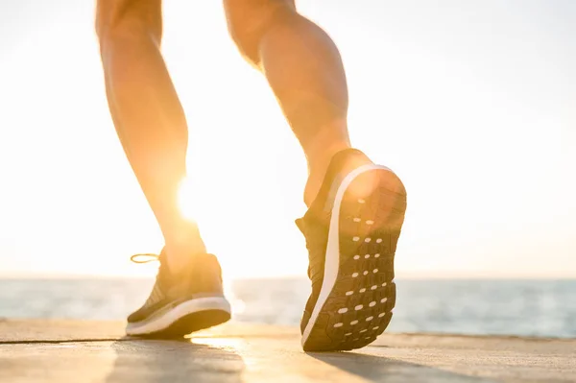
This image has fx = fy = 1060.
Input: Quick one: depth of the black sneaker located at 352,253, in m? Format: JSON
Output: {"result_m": 1.33}
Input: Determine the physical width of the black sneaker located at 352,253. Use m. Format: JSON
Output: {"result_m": 0.11}
